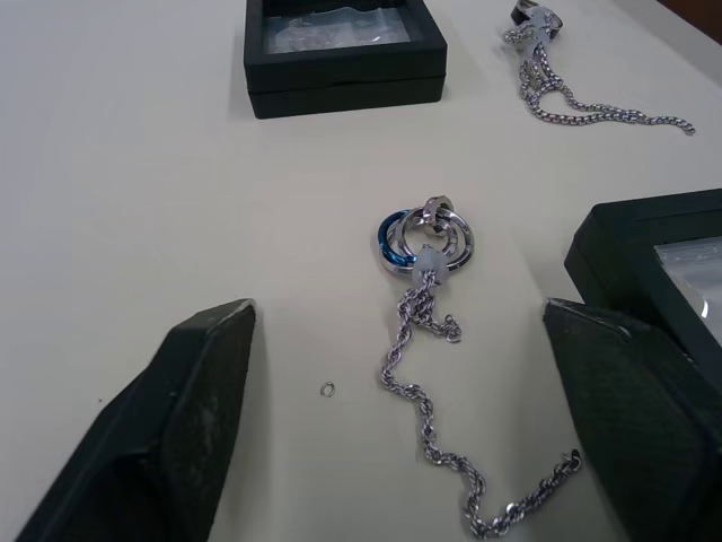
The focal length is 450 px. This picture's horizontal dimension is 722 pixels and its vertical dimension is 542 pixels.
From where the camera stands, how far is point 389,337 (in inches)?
4.05

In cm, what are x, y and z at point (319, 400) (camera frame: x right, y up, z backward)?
(-0.9, -2.7, -9.5)

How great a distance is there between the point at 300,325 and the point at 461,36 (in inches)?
6.18

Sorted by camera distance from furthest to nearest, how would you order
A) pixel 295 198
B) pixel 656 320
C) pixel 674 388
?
pixel 295 198
pixel 656 320
pixel 674 388

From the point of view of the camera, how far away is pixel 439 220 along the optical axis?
4.72 inches

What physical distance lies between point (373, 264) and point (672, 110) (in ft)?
0.409

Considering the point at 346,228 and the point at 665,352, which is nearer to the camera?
the point at 665,352

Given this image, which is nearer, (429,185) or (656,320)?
(656,320)

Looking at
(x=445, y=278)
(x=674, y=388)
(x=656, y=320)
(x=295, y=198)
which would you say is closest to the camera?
(x=674, y=388)

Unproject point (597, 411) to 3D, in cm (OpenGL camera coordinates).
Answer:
(4.2, -2.5, -7.8)

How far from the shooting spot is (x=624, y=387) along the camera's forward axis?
0.070 meters

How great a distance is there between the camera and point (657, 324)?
8.3 centimetres

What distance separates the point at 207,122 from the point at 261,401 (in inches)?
4.37

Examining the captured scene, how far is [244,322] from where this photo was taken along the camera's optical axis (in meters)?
0.096

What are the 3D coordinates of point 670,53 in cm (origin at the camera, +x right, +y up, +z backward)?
(12.6, 8.8, -17.8)

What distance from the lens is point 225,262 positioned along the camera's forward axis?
118mm

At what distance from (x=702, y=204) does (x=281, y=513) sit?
108mm

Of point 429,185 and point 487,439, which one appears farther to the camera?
point 429,185

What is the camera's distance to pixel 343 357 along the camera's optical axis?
0.100 metres

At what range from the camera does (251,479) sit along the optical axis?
86 mm

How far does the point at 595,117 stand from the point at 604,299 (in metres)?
0.083

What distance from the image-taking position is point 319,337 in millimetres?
104

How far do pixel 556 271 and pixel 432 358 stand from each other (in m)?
0.041
